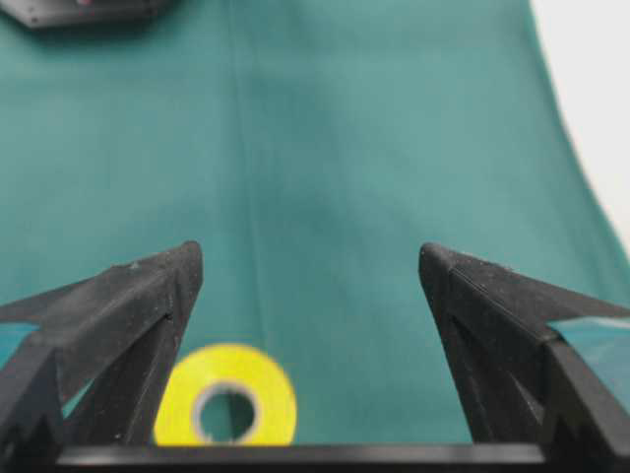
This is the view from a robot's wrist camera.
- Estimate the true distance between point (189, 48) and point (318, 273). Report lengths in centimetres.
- ~19.9cm
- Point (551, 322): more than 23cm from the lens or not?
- no
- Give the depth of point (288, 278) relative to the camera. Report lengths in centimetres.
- ~38.8cm
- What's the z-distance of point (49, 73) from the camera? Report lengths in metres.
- ~0.445m
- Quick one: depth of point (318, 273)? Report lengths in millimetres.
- ~390mm
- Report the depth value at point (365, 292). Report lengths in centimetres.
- ~38.6cm
